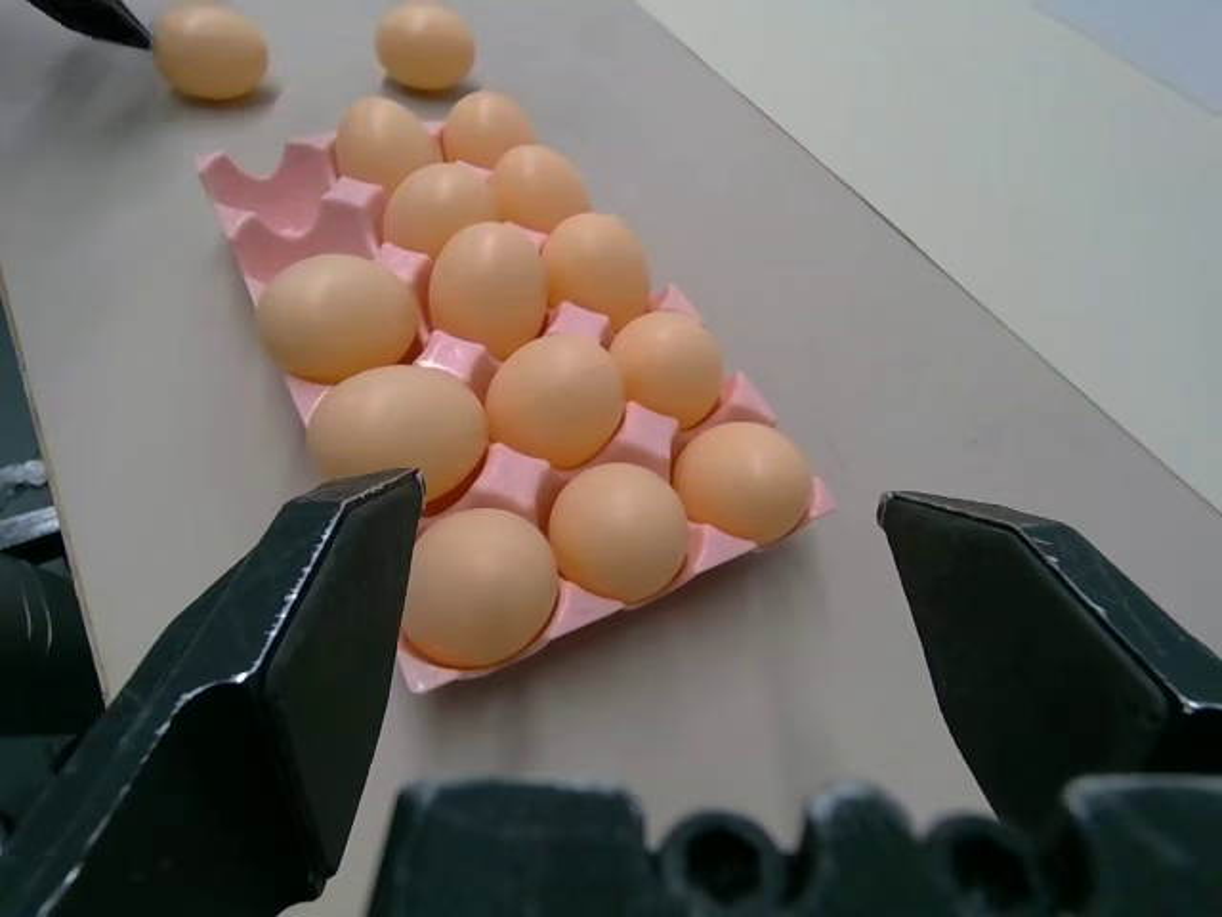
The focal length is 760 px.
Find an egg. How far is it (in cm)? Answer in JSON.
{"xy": [745, 482], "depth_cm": 22.1}
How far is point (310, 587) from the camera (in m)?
0.064
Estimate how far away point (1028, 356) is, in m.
0.342
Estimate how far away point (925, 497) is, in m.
0.095
